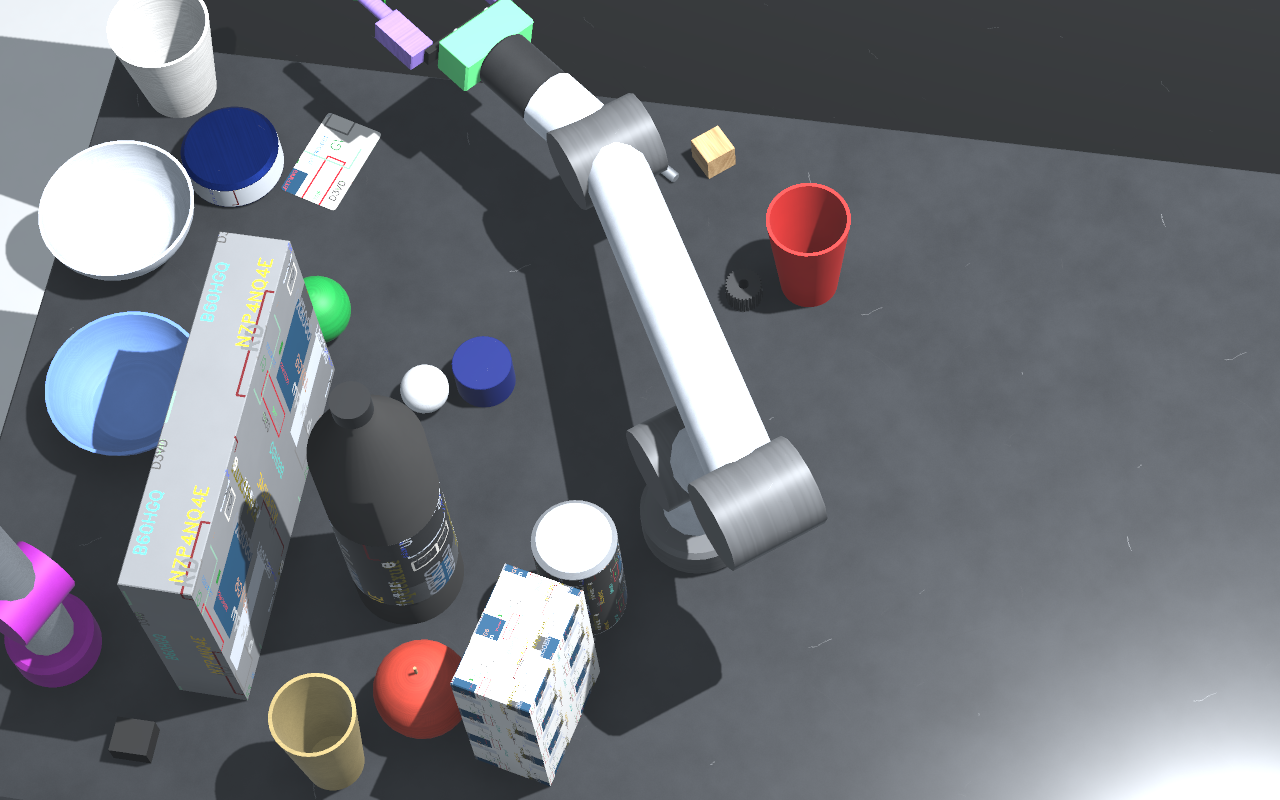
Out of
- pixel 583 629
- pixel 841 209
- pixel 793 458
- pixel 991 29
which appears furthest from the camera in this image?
pixel 991 29

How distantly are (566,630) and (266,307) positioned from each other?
1.111ft

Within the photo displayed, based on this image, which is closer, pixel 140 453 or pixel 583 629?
pixel 583 629

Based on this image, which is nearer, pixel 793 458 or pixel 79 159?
pixel 793 458

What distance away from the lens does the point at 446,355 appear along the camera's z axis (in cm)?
230.2

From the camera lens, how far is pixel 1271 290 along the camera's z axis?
2.281m

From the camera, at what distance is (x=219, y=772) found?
2149 mm

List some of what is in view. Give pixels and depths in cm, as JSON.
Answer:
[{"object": "box", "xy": [527, 674], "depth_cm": 199.3}, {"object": "cube", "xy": [713, 152], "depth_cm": 234.3}]

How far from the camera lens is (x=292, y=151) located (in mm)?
2402

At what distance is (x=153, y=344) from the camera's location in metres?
2.306

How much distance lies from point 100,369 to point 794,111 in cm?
71.8

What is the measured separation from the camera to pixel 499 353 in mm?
2262

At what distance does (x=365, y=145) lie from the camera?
94.44 inches

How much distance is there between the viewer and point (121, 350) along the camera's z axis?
2.309 meters

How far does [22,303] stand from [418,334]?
1.010m

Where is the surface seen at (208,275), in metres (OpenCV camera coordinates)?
(-0.329, -0.095, 2.100)

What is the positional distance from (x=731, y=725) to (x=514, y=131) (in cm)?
57.8

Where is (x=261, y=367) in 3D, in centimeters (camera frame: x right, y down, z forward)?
(-28.5, -2.5, 208.1)
